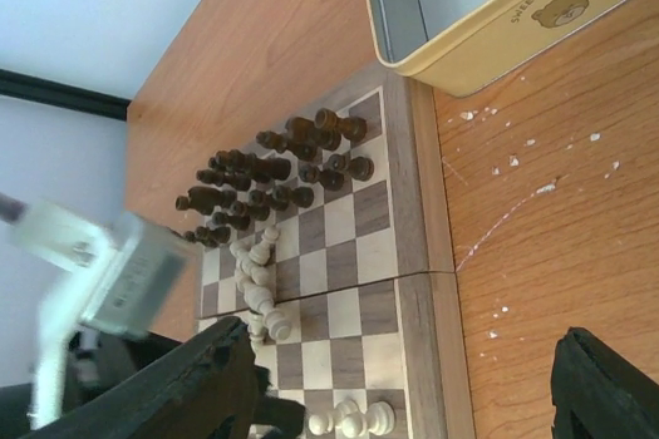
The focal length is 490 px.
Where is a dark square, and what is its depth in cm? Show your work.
Position in the image: (372, 217)
Opposite edges: (369, 186), (373, 231)
Size in the image = √((373 − 369)² + (231 − 186)²) = 45 px
Physical size ≈ 2.8 cm
Distance = focal length × physical size ÷ size in the image = 490 × 2.8 ÷ 45 = 30.5 cm
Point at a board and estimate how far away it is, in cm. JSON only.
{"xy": [360, 267], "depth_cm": 29.7}
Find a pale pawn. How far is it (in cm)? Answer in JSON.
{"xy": [378, 422], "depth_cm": 25.5}
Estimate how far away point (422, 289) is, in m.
0.26
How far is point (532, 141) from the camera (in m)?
0.26
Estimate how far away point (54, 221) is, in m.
0.19
